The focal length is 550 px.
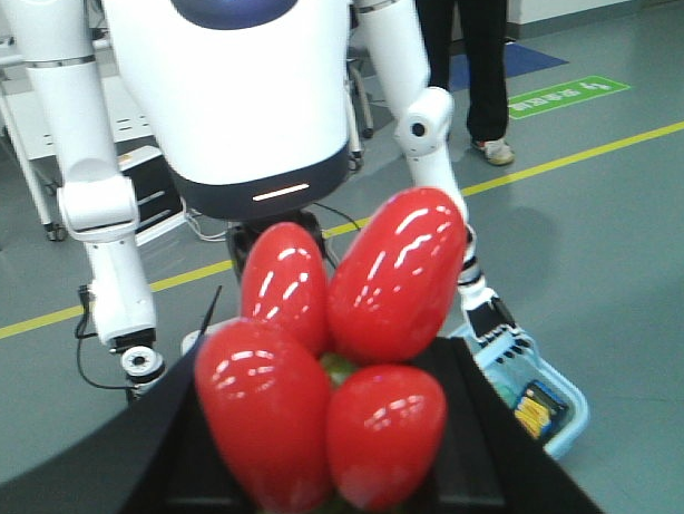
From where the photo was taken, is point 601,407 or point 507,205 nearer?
point 601,407

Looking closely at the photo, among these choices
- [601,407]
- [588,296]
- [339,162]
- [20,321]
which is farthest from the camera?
[20,321]

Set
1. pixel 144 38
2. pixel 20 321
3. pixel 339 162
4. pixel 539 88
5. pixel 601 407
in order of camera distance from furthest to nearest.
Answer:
pixel 539 88, pixel 20 321, pixel 601 407, pixel 339 162, pixel 144 38

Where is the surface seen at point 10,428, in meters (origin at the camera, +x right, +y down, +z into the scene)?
(-0.957, 0.495, 1.604)

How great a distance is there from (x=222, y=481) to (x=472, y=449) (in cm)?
4.0

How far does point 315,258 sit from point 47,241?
2.73m

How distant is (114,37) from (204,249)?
1660 mm

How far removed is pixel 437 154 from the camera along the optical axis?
0.94 meters

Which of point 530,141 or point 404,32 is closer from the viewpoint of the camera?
point 404,32

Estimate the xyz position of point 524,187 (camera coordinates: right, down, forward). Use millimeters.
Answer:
(797, -304, 2419)

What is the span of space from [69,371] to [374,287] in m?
1.92

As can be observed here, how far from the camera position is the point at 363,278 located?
0.10 metres

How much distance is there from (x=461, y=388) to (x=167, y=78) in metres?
0.66

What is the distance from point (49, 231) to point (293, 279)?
8.753ft

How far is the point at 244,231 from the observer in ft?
2.98

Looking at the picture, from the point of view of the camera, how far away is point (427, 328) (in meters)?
0.10

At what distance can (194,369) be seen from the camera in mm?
99

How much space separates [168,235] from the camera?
95.00 inches

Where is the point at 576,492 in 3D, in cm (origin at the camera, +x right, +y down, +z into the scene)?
(3.4, 3.4, 8.2)

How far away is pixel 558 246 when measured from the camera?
2.04 metres

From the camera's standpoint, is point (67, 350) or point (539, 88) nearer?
point (67, 350)

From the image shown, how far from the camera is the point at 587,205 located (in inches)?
88.38

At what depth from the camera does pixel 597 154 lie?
2.59 m
